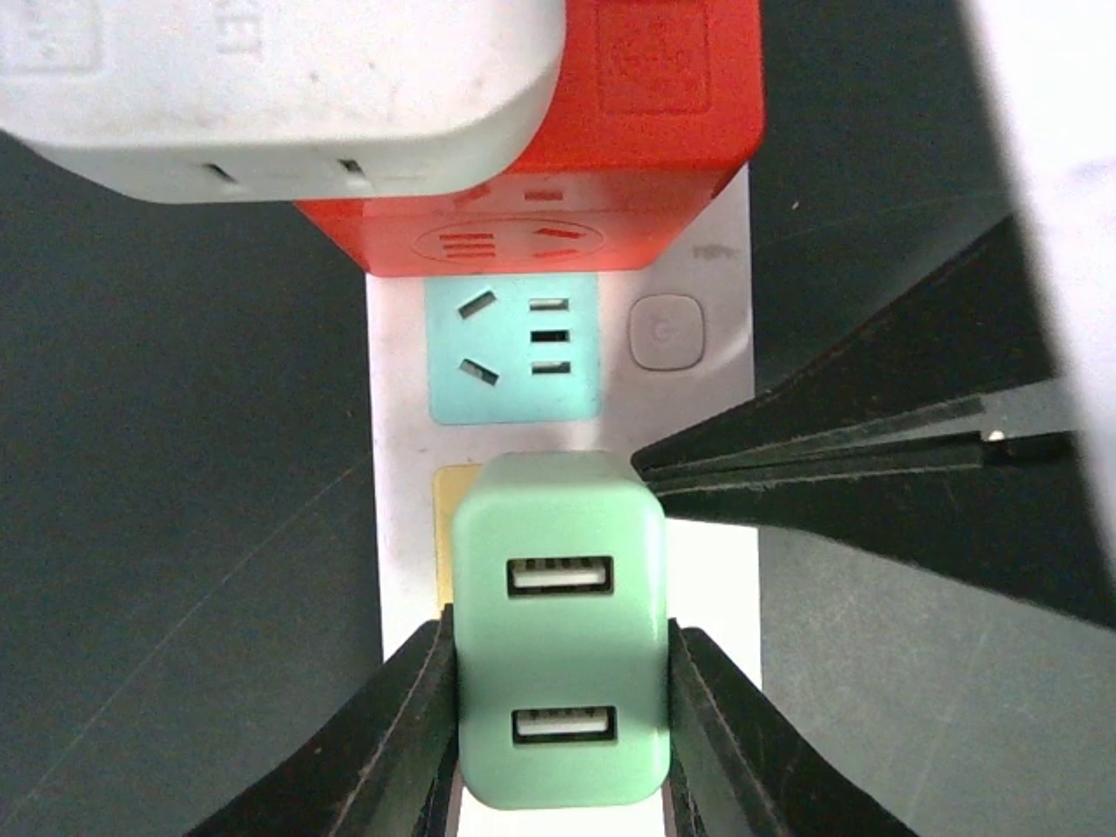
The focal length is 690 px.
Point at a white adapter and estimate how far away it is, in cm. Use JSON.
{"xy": [262, 88], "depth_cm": 5.8}
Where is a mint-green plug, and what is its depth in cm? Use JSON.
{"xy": [558, 611], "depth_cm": 8.1}
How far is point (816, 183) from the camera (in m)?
0.168
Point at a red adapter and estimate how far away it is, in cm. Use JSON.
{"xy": [558, 157], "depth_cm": 7.6}
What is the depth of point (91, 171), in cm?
6.2
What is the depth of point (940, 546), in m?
0.084
